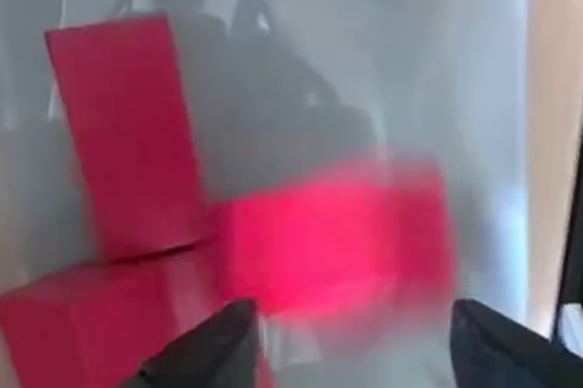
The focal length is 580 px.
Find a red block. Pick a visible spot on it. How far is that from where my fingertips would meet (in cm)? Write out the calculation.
Where the fingertips would meet: at (365, 329), depth ≈ 11.0 cm
Red block: at (114, 55), depth ≈ 14.7 cm
Ahead = object depth - fingertip depth = 14.7 - 11.0 = 3.7 cm
Right of the fingertips ≈ -6.1 cm
Down from the fingertips ≈ -6.3 cm
Straight-line distance = sqrt(ahead^2 + right^2 + down^2) = sqrt(3.7^2 + (-6.1)^2 + (-6.3)^2) = 9.5 cm
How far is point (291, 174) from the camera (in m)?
0.183
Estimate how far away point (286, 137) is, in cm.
17.9
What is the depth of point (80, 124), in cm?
14.8
